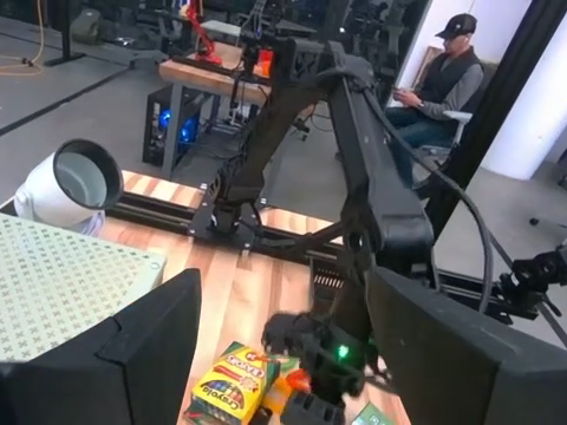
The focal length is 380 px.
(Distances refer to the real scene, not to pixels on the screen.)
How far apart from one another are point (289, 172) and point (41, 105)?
2137mm

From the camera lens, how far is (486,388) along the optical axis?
63 mm

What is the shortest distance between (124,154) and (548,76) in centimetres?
402.5

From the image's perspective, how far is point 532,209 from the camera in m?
3.790

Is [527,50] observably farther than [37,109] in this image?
No

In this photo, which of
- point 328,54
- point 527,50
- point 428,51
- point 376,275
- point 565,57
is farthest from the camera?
point 565,57

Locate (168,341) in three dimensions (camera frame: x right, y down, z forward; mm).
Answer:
(-23, 26, 74)

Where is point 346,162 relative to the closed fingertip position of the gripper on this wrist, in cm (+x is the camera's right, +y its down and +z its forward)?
(5.9, -6.9, 27.1)

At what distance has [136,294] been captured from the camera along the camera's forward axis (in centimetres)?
39.8

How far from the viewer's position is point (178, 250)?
691 millimetres

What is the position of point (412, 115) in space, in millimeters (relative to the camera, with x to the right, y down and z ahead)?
(964, -731, 2955)

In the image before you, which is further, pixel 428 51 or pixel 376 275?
pixel 428 51

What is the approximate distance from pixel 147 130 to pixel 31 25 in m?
3.536

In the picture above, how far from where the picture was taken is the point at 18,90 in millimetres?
3162

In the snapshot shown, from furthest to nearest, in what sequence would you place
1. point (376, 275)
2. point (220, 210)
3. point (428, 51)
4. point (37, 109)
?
point (428, 51) > point (37, 109) > point (220, 210) > point (376, 275)

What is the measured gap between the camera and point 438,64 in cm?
293.4

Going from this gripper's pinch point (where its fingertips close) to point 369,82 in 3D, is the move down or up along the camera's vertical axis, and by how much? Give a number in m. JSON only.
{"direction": "up", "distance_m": 0.157}

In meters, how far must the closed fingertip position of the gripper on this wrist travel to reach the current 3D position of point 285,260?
0.649

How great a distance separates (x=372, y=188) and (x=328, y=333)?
0.149m

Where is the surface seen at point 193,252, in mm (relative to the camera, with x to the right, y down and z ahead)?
(-169, 74, 702)

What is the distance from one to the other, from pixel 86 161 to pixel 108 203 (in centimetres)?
8.3

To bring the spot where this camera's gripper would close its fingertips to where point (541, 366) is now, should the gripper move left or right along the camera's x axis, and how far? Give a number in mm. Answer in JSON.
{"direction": "right", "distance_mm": 37}

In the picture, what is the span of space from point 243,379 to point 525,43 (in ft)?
1.973

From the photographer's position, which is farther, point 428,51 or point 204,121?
point 428,51

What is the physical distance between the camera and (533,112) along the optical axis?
4.096m

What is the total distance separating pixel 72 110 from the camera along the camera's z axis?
3091mm

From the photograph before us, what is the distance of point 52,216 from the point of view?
52.0cm
